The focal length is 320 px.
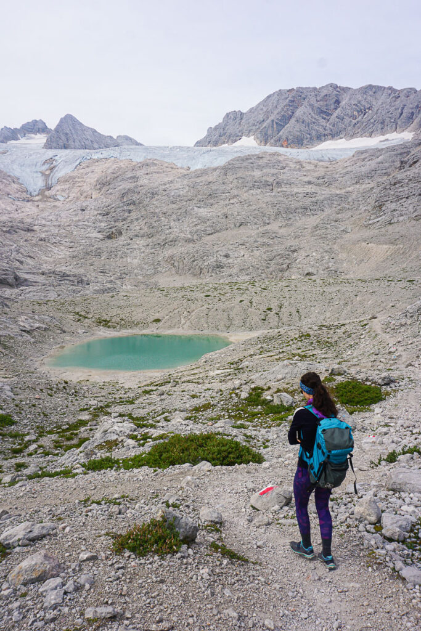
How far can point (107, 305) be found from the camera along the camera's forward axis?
250 ft

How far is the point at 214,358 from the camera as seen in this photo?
120ft

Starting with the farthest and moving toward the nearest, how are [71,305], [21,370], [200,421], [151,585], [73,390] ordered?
[71,305]
[21,370]
[73,390]
[200,421]
[151,585]

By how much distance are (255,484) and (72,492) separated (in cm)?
572

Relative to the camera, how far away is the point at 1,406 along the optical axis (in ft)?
68.2

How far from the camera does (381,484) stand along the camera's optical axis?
872 cm

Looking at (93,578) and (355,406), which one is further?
(355,406)

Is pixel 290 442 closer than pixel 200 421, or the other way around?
pixel 290 442

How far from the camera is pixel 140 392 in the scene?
2709cm

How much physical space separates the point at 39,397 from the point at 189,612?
2257 cm

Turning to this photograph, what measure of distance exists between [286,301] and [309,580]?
64.0 meters

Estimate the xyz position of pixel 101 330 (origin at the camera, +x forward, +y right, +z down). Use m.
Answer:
(64.12, -21.61, 2.99)

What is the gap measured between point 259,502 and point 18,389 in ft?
73.4

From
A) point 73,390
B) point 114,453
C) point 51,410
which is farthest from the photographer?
point 73,390

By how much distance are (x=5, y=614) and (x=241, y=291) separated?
7424 cm

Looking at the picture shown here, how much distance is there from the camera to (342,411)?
45.6 ft

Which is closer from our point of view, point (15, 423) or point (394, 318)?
point (15, 423)

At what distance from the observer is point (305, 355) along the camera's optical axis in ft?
93.2

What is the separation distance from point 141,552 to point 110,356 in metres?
42.6

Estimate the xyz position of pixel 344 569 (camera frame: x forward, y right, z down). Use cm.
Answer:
(629, 260, 494)

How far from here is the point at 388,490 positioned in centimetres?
834

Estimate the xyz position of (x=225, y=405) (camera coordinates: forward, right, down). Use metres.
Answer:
(19.53, 0.93, 5.41)

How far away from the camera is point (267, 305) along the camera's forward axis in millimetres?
66938
